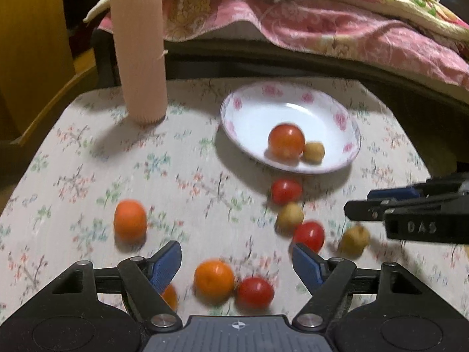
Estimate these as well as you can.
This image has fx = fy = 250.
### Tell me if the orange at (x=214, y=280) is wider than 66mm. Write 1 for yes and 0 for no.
0

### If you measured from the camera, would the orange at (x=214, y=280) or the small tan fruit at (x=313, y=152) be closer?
The orange.

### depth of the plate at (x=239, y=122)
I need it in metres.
0.311m.

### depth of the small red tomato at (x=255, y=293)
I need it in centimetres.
17.7cm.

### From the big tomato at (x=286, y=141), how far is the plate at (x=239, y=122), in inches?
3.1in.

